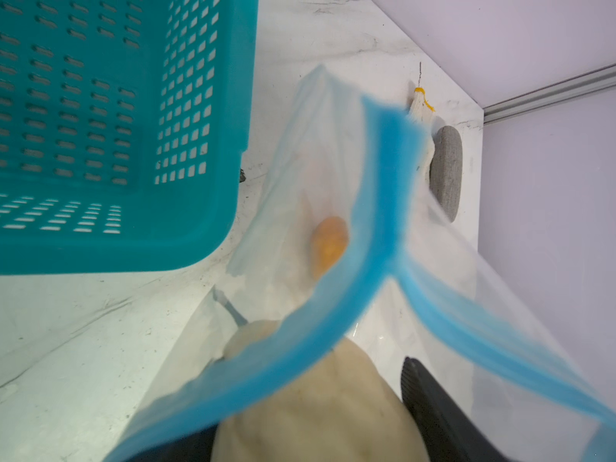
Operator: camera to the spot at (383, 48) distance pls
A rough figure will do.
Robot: 38 cm
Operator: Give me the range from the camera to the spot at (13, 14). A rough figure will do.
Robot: 17 cm
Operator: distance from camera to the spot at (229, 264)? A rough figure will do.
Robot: 25 cm
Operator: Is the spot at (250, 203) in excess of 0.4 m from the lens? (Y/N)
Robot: N
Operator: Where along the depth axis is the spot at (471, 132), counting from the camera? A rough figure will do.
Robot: 56 cm
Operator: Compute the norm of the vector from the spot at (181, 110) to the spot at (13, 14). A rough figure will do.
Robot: 11 cm
